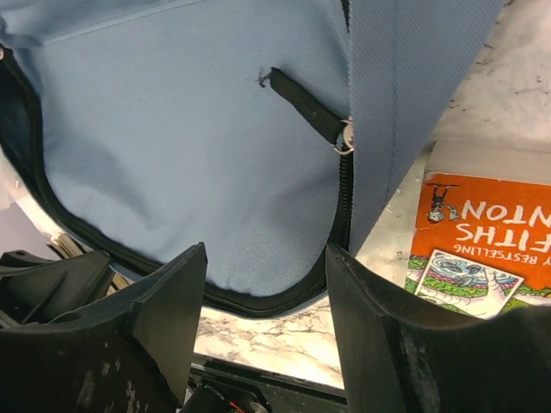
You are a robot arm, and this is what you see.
Question: What is the distance between the camera and the spot at (527, 286)?
Answer: 14.8 cm

Question: Judge whether the spot at (267, 60) lies more than 20 cm away from the camera. Answer yes or no.
Answer: no

Question: what is distance of the spot at (135, 210) to the camera
Answer: 27.0 cm

Question: How much distance separates the camera from the spot at (37, 34)?
Answer: 22.8 cm

